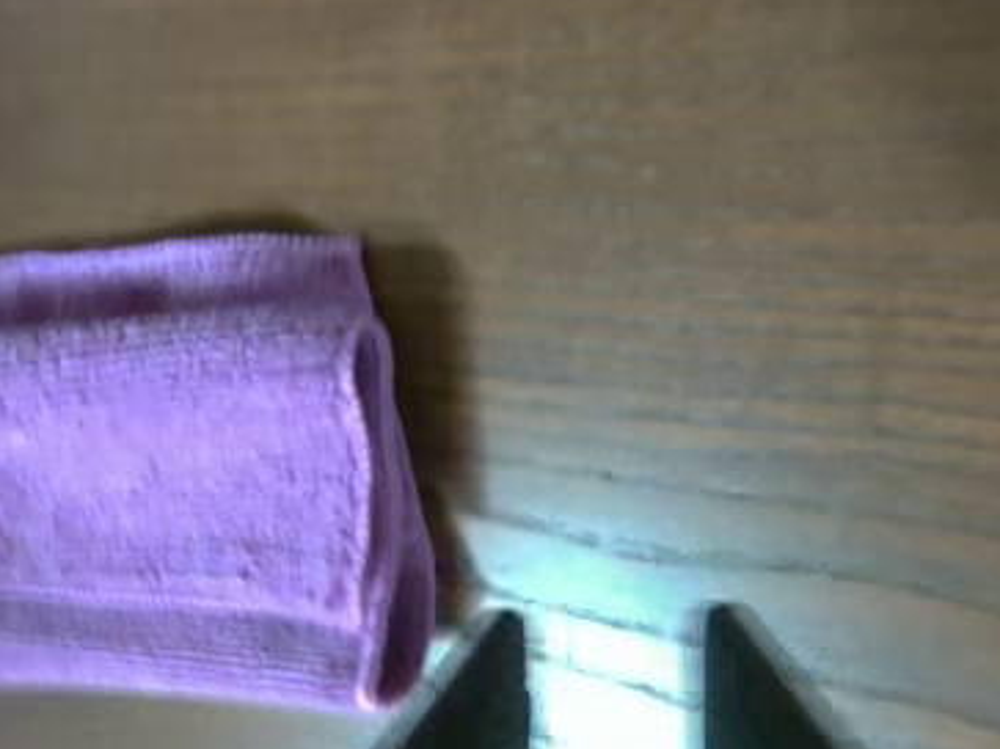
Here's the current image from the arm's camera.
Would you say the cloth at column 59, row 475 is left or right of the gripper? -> left
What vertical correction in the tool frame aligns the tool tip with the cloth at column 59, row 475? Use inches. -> 2.4in down
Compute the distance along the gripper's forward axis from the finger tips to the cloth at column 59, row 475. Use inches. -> 5.2in
